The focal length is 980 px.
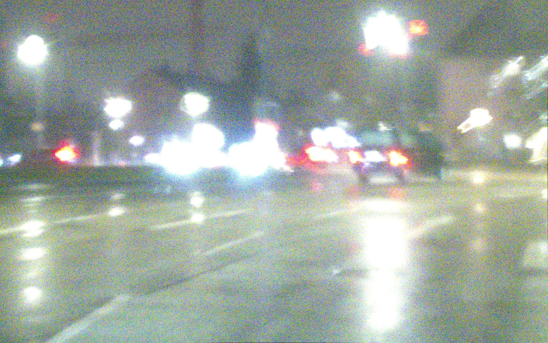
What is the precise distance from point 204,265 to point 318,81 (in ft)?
111

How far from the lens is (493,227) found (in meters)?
16.5

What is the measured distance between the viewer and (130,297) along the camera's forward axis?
9.45 m

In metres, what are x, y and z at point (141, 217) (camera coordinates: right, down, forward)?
(-2.49, 0.95, 18.72)

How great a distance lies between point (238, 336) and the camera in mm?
7546

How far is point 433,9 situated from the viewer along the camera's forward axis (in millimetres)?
45130

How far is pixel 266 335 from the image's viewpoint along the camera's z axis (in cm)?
758

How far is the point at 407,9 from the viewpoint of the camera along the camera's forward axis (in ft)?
149

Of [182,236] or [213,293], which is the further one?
[182,236]

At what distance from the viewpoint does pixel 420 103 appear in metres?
45.6

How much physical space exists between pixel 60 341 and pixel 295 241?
7.48 metres

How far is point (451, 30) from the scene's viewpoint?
45091 mm

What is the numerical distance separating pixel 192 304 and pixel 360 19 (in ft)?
124

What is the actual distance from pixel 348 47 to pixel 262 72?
13.6 ft

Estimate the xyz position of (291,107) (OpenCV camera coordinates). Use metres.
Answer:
(0.90, -2.79, 45.42)

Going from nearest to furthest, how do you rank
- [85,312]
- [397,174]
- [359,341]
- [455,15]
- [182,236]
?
[359,341] < [85,312] < [182,236] < [397,174] < [455,15]

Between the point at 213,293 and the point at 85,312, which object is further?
the point at 213,293

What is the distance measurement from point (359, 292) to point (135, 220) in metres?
8.53

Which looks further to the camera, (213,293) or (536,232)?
(536,232)

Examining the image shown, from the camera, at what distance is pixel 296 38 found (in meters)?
45.6

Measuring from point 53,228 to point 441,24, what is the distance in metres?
32.0

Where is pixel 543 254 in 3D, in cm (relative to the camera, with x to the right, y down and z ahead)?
(367, 116, 1321)

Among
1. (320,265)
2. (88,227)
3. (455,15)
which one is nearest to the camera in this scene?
(320,265)
